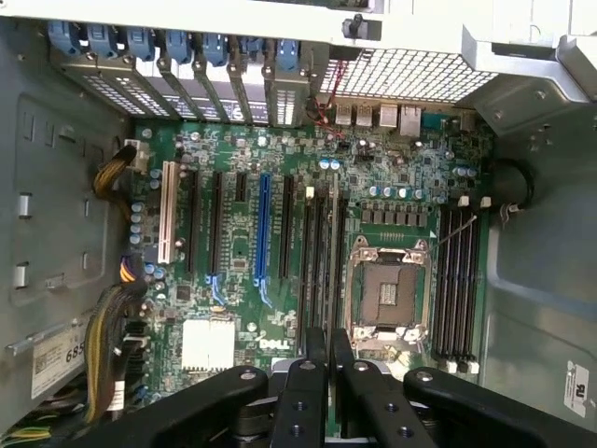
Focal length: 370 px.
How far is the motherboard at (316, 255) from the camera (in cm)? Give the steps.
True size: about 30.5 cm
Opposite edges: (143, 261), (483, 250)
Size in the image = sqrt((483 - 143)^2 + (261 - 250)^2) = 340 px
Depth = focal length * true size / size in the image = 370 * 30.5 / 340 = 33.2 cm
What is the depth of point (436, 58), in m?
0.21
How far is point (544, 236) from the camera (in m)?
0.27
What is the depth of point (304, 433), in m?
0.07
